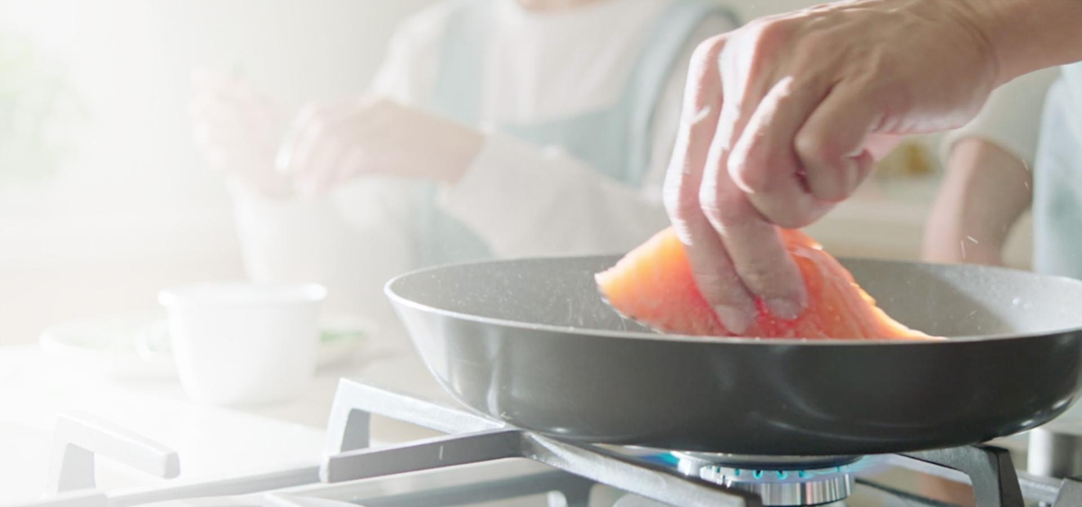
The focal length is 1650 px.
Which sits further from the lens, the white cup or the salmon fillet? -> white cup
